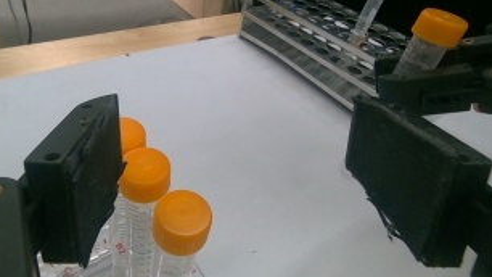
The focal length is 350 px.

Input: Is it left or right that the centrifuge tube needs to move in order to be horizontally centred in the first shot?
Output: Left.
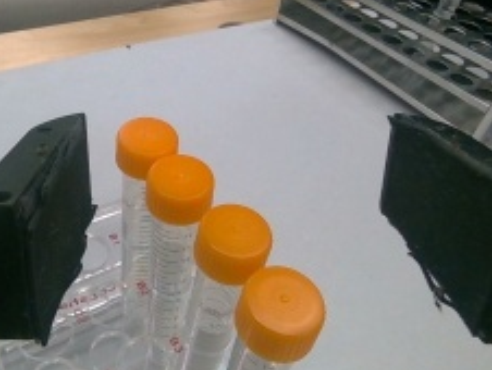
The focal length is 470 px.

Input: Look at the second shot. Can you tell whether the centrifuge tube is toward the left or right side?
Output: Left.
